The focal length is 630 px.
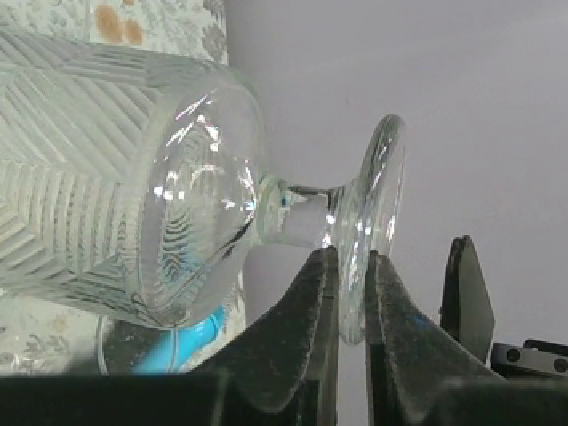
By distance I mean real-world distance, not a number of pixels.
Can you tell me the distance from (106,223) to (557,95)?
707mm

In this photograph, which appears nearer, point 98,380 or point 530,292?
point 98,380

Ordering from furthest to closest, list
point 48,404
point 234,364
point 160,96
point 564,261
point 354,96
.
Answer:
1. point 354,96
2. point 564,261
3. point 160,96
4. point 234,364
5. point 48,404

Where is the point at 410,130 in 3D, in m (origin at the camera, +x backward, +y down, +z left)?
(-0.811, -0.109, -0.167)

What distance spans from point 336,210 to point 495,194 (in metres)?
0.648

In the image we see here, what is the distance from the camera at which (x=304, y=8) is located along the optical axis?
2.976 ft

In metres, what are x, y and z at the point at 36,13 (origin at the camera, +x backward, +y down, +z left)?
(-0.567, -0.174, 0.215)

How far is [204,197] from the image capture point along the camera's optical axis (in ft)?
0.478

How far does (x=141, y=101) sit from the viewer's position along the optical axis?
14.1 centimetres

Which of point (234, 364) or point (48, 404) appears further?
point (234, 364)

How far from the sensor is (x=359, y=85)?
2.793 feet

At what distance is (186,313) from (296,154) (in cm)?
73.4

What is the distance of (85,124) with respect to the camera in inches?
5.53

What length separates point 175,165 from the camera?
0.139 m

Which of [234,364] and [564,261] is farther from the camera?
[564,261]

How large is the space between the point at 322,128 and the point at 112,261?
743 millimetres

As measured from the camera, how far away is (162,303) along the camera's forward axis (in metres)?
0.147

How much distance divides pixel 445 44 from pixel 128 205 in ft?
2.449

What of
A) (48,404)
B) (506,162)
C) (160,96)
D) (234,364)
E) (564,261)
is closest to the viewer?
(48,404)

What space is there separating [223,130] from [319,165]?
28.28 inches

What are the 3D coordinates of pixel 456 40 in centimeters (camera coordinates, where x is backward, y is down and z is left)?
(-79.7, -22.6, -22.7)

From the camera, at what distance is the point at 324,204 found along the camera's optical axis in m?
0.153

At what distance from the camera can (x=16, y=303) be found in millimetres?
512
